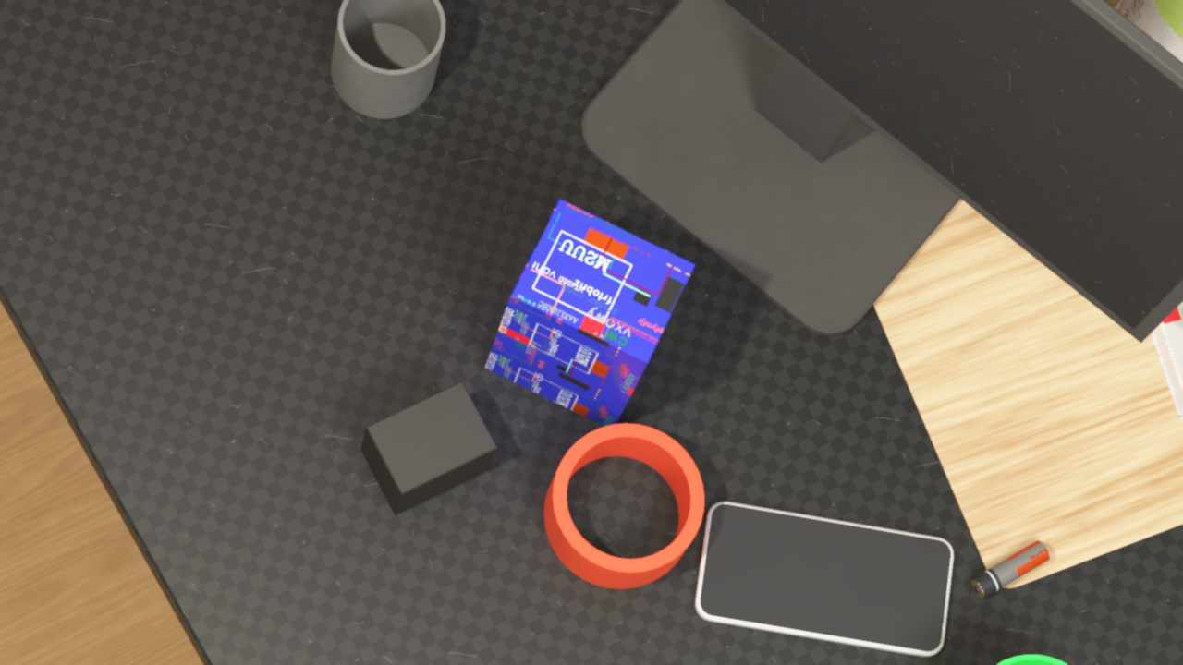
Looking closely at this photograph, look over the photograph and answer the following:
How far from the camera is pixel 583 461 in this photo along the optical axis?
2158 millimetres

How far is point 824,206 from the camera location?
2.231m

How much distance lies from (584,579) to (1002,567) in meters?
0.259

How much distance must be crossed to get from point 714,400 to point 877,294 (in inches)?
4.92

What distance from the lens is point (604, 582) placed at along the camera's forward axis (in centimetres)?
214.3

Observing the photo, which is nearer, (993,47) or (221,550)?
(993,47)

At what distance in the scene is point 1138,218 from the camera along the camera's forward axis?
1.972 metres

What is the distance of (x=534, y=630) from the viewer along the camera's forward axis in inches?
84.36

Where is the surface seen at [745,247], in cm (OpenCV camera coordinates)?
(9.7, -5.3, 221.7)

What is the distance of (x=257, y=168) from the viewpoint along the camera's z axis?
2203 mm

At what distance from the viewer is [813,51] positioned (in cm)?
208.8

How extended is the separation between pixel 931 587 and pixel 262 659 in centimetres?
41.3

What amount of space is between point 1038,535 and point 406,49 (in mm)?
503

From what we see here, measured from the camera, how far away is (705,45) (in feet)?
7.388

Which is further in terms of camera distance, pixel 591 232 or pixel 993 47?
pixel 591 232

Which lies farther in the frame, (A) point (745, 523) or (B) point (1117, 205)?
(A) point (745, 523)

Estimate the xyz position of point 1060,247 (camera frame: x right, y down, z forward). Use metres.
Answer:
(0.276, -0.050, 2.072)
